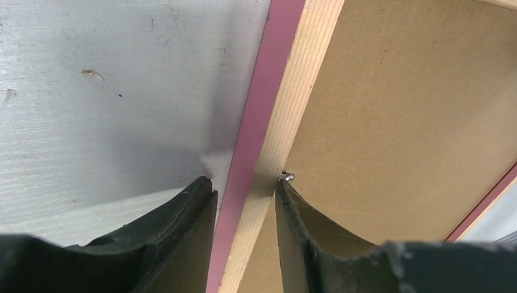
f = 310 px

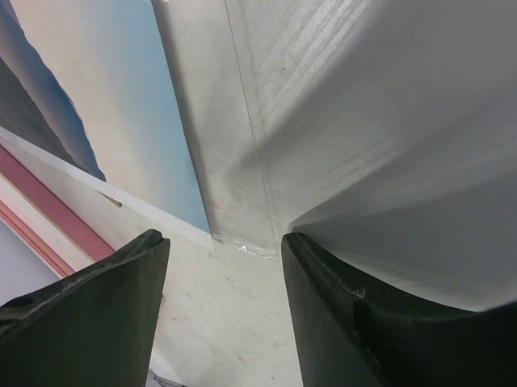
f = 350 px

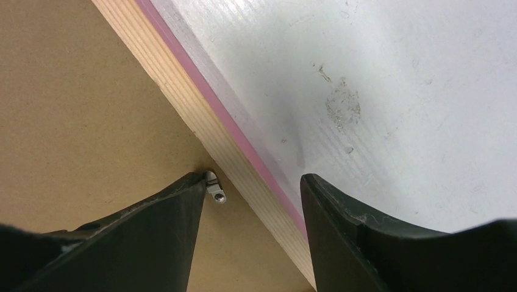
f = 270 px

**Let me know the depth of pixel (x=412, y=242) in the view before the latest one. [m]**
Roughly 0.118 m.

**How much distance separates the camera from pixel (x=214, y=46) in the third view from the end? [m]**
Roughly 0.111 m.

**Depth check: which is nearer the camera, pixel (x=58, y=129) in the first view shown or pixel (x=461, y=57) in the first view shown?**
Pixel (x=58, y=129) in the first view shown.

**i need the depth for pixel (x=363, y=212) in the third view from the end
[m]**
Roughly 0.234 m.

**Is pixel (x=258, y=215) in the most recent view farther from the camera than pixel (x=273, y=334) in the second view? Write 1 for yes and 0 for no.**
0

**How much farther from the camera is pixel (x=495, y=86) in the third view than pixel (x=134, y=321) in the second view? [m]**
0.038 m.

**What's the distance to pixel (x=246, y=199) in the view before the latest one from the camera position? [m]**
Roughly 0.156 m.

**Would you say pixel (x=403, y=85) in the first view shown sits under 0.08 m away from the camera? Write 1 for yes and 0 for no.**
0

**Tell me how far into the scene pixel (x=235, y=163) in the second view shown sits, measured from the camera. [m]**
Roughly 0.146 m.

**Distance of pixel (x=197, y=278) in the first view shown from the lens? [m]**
Roughly 0.108 m.

